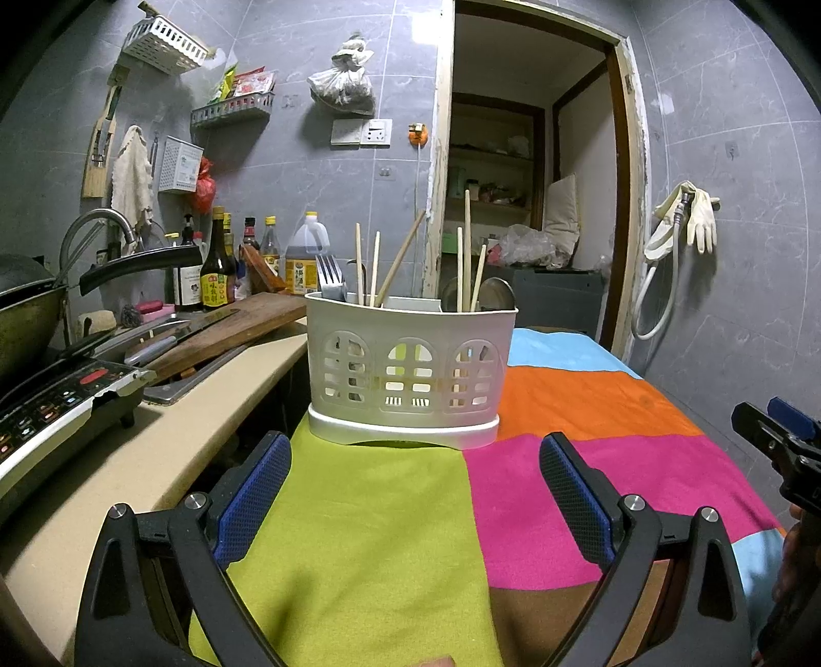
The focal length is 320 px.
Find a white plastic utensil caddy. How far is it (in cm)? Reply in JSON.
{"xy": [410, 370], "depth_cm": 25.2}
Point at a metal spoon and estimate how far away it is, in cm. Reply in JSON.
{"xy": [497, 294], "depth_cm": 28.2}
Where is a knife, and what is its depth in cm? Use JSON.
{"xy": [157, 349], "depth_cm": 38.4}
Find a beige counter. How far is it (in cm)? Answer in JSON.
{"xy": [153, 451], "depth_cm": 19.6}
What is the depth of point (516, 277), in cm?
122.6
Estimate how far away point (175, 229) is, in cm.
67.8
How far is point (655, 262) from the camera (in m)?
0.735
